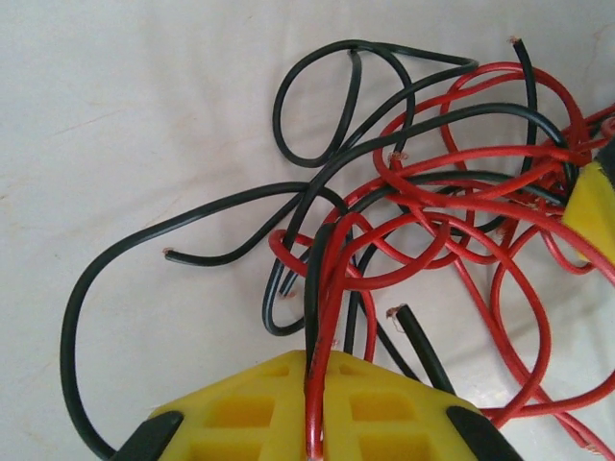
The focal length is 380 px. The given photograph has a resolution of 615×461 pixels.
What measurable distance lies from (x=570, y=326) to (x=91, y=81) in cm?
21.2

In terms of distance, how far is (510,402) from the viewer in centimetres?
12.7

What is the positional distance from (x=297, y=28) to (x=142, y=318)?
13.2cm

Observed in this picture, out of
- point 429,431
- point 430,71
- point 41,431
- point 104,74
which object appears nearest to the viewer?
point 429,431

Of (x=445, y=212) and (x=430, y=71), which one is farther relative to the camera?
(x=430, y=71)

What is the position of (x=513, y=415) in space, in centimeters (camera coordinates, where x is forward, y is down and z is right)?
(12.7, 6.3, 7.0)

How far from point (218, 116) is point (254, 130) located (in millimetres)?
15

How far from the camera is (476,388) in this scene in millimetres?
141

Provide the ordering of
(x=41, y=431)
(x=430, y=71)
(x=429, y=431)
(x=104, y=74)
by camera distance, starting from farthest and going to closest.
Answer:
(x=430, y=71) → (x=104, y=74) → (x=41, y=431) → (x=429, y=431)

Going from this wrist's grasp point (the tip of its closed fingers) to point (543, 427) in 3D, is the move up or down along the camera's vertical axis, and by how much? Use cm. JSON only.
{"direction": "down", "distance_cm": 4.0}

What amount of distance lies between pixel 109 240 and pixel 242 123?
0.07 m

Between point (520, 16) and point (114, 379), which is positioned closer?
point (114, 379)

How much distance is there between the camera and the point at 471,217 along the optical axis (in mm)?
145

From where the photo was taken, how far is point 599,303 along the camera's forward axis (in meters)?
0.15

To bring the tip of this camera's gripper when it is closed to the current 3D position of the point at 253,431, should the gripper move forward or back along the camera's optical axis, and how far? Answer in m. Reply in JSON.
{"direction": "back", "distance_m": 0.034}

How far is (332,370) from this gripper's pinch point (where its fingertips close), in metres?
0.02

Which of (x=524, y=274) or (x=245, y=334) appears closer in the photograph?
(x=245, y=334)

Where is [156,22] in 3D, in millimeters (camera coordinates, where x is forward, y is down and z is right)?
(153, -85, -62)

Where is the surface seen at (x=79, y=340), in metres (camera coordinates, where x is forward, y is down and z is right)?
(0.125, 0.037, -0.076)

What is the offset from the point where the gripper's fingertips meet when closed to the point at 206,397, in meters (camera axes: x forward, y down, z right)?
(-0.024, -0.004, -0.020)

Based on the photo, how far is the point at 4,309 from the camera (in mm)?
123

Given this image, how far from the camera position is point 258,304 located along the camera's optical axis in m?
0.14

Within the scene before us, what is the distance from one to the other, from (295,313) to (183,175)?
6.6 cm

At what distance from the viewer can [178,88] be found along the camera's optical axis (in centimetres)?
14.8

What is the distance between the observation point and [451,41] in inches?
6.76

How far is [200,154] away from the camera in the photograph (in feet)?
0.47

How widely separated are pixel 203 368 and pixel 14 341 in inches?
2.41
